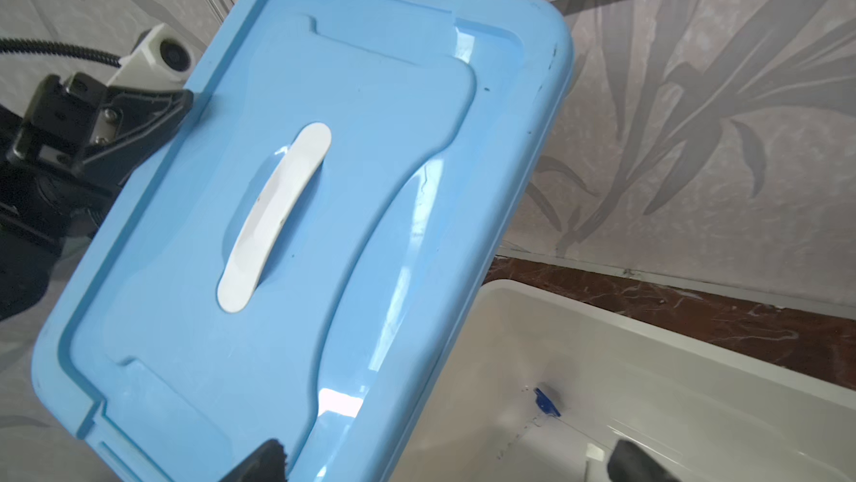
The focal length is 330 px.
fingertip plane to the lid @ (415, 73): 0.150 metres
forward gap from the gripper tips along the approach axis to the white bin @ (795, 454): 0.095 metres
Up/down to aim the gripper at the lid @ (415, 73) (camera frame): Up
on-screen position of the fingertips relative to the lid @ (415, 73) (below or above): Below
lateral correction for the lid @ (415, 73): Left by 0.013 metres
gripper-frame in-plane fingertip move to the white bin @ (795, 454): Right by 0.265 metres and down by 0.138 metres
